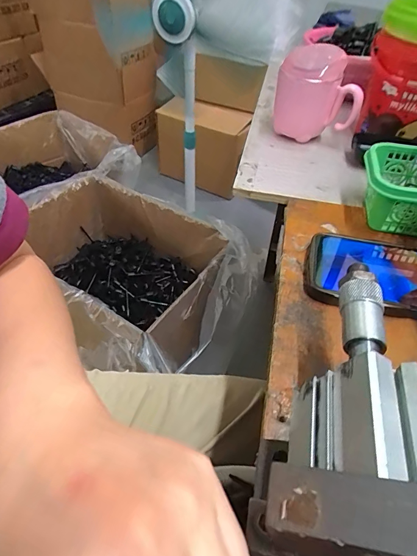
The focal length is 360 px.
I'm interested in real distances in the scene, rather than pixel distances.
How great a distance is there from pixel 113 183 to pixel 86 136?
0.376 meters

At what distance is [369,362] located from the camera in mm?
147

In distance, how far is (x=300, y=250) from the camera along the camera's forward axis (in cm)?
33.5

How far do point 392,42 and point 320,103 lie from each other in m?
0.097

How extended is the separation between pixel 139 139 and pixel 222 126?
1.452 feet

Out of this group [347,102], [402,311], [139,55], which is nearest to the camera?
[402,311]

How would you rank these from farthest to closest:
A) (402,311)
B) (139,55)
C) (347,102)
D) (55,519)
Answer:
(139,55), (347,102), (402,311), (55,519)

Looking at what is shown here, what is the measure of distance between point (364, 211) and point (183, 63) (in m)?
0.827

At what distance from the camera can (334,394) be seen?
15.8 centimetres

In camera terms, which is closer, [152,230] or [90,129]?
[152,230]

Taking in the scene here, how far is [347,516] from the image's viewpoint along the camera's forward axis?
107 mm

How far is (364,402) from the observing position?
0.145 meters

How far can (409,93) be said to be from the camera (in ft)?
1.378

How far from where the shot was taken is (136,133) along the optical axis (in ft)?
5.698

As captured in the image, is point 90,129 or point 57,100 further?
point 57,100

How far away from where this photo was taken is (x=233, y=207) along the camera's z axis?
1.629m

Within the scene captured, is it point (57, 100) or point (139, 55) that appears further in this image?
point (57, 100)

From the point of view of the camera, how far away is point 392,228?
0.355 meters

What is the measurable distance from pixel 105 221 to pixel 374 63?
711 mm

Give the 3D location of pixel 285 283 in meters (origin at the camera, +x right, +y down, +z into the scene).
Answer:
(0.067, 0.004, 0.308)

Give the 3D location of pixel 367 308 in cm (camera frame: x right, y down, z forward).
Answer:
(8.7, 1.7, 19.4)

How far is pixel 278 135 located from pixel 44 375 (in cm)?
45.6

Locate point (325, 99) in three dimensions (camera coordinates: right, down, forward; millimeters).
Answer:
(152, -232, 463)
